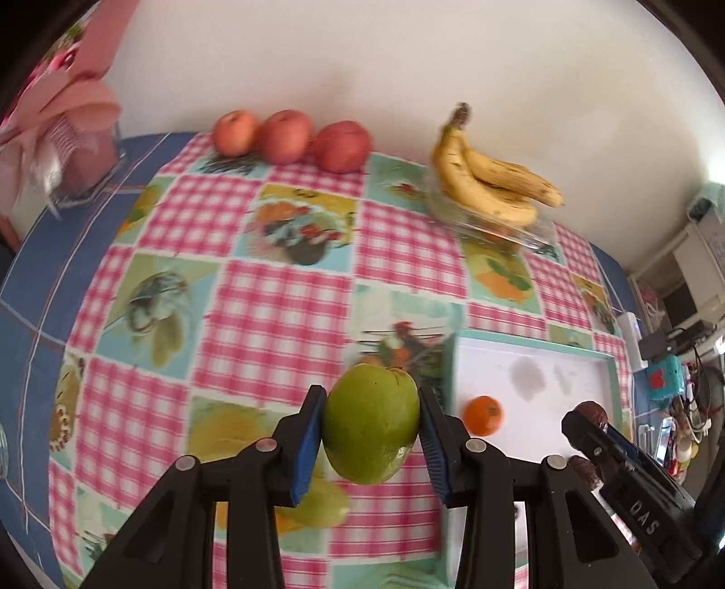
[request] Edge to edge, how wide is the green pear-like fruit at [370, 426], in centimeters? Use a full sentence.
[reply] The green pear-like fruit at [370, 426] measures 3.5 centimeters across.
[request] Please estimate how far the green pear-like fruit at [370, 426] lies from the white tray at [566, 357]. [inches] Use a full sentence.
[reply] The segment joining the green pear-like fruit at [370, 426] and the white tray at [566, 357] has a length of 12.5 inches.
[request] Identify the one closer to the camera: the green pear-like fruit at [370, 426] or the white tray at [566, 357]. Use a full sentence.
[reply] Of the green pear-like fruit at [370, 426] and the white tray at [566, 357], the one in front from the camera's view is the green pear-like fruit.
